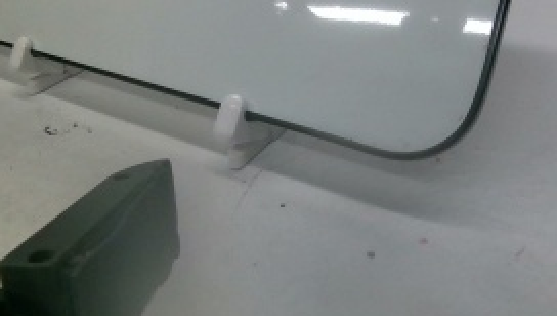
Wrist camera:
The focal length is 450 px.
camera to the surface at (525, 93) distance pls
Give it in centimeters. 23.7 cm
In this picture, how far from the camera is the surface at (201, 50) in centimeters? 22.4 cm
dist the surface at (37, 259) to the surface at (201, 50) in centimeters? 17.2 cm
